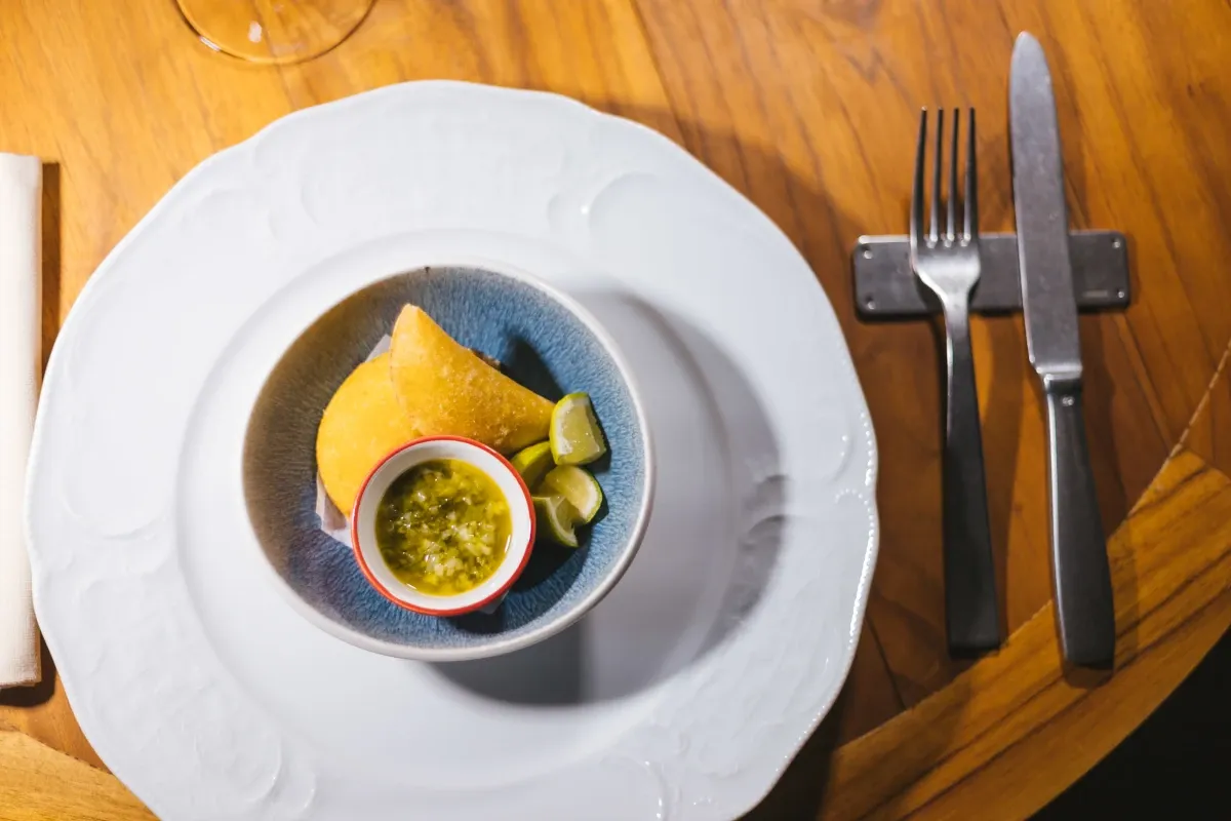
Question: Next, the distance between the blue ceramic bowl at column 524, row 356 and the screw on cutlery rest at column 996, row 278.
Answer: 7.2 in.

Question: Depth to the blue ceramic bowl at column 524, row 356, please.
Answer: 19.5 in.

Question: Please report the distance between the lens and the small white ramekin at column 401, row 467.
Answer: 18.5 in.

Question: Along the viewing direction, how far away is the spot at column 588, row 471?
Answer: 19.0 in.

